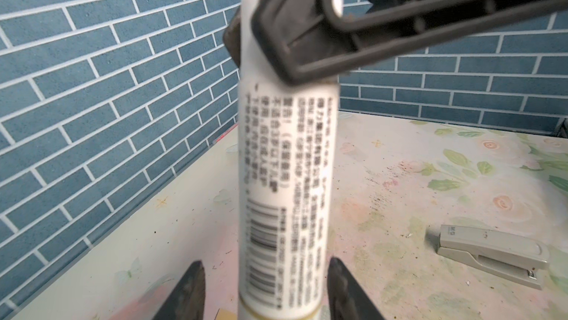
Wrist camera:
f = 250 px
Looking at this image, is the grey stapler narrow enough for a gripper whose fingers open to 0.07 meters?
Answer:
Yes.
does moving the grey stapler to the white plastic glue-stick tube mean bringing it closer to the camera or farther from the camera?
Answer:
Closer.
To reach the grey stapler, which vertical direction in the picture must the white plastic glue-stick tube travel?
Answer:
Down.
